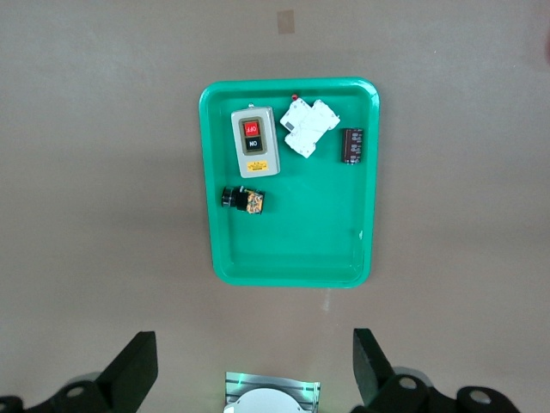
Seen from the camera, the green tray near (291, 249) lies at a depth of 57.8 centimetres.
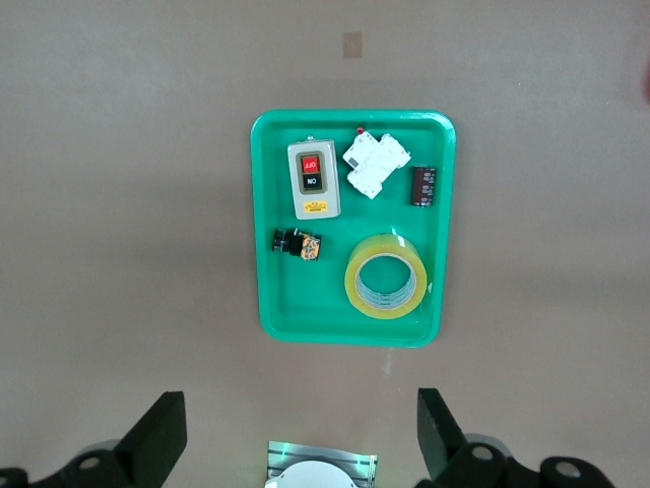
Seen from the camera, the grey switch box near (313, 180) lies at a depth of 49.7 centimetres.
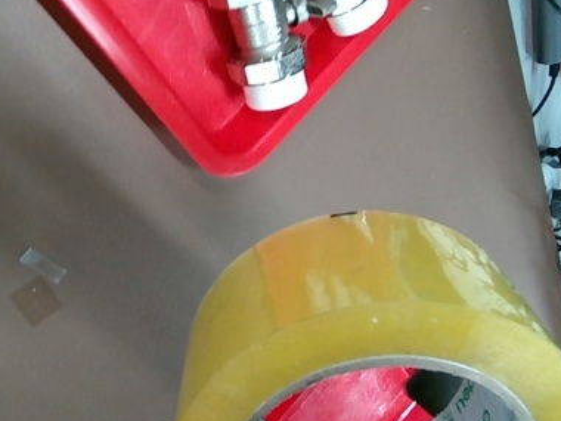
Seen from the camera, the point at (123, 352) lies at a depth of 42.0 centimetres.
